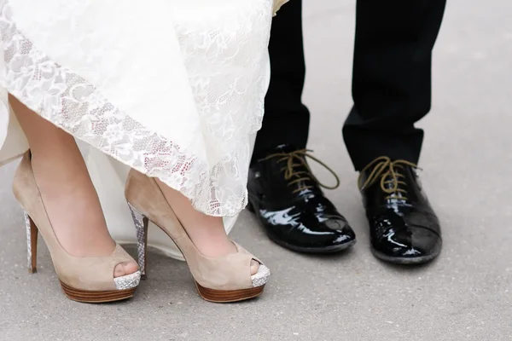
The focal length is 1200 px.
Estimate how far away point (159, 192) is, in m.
1.636
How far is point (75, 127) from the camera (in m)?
1.466
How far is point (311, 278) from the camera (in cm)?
171.8
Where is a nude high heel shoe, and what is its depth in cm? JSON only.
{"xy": [66, 264], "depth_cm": 159.7}
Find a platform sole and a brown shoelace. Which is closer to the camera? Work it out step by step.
Platform sole: pixel (96, 295), depth ≈ 160.1 cm
Brown shoelace: pixel (301, 174), depth ≈ 187.4 cm
Compare the depths: 160.1 < 187.4
Closer: platform sole
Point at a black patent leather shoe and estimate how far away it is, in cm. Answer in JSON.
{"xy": [295, 204], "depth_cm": 182.7}
